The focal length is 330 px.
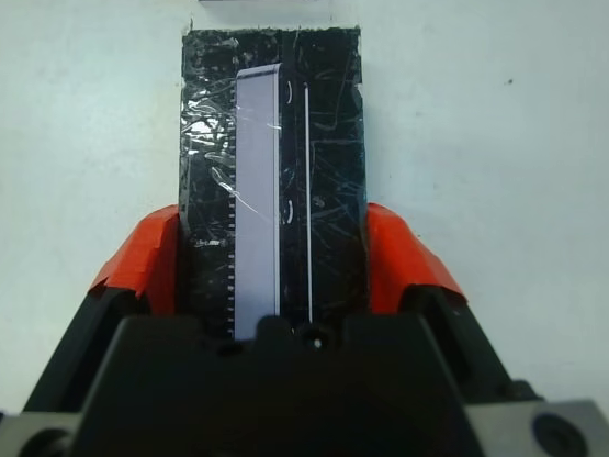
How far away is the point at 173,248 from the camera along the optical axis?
10.2cm

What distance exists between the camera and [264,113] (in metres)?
0.11

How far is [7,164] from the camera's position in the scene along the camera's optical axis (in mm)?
122

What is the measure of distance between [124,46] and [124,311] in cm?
11.9

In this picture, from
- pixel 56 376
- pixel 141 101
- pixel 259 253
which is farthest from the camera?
pixel 141 101

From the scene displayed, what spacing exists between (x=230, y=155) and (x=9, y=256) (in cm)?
9.7

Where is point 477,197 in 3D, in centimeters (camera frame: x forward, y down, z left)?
(14.4, -1.3, -7.1)

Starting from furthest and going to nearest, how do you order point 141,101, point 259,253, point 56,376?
1. point 141,101
2. point 259,253
3. point 56,376

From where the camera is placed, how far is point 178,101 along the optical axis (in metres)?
0.14

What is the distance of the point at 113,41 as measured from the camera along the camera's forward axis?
0.14 metres

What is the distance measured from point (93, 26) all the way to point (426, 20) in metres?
0.14

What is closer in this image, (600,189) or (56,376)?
(56,376)

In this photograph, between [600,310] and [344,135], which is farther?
[600,310]

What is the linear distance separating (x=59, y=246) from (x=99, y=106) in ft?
0.20

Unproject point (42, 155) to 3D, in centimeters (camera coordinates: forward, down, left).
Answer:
(12.5, -3.0, 10.6)

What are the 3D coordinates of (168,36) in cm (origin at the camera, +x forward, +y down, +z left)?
(13.9, -8.1, 5.8)

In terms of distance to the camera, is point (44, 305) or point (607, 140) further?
point (607, 140)

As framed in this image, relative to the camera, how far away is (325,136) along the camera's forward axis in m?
0.11

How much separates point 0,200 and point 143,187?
57 mm

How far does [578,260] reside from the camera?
146mm

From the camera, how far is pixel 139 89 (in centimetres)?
13.4

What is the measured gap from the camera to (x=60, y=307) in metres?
0.12

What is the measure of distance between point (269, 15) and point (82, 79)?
0.08 m
